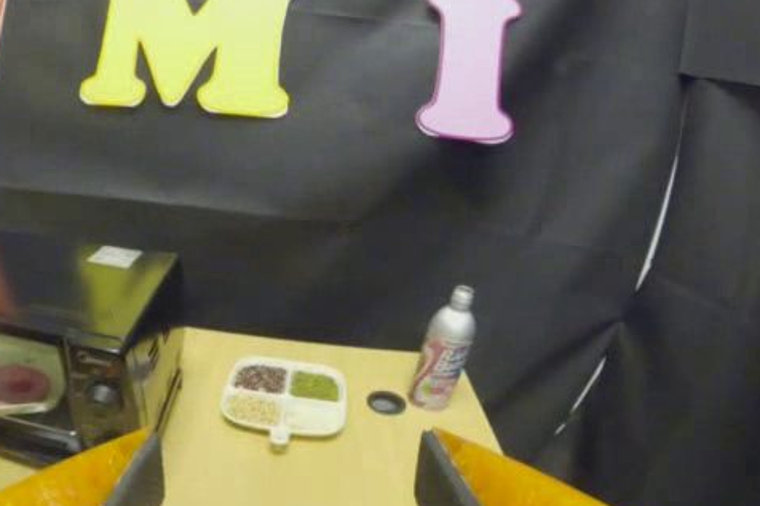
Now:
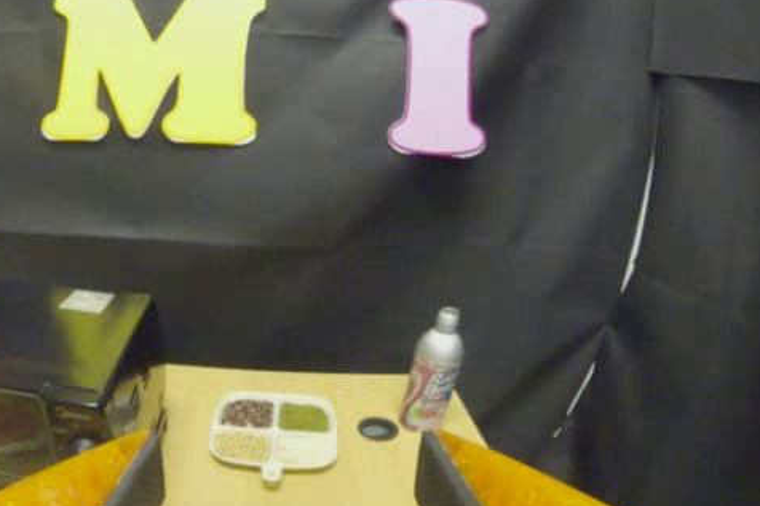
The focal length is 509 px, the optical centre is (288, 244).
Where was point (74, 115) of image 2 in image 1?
[112, 81]
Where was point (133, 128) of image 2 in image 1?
[169, 96]
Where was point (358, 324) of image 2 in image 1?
[375, 300]
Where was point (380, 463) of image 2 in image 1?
[385, 437]
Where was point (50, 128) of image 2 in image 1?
[88, 93]
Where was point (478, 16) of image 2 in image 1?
[512, 8]
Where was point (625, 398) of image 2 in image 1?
[631, 396]
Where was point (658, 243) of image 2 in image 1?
[675, 243]
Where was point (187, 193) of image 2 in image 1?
[218, 162]
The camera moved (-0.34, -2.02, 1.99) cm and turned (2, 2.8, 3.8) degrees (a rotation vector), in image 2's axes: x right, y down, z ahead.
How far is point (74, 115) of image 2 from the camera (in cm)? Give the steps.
Match in image 1: (112, 81)
Lens distortion: too large to triangulate
Depth ≈ 72.1 cm
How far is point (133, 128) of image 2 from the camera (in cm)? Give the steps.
Match in image 1: (169, 96)
Lens distortion: too large to triangulate
Depth ≈ 73.7 cm
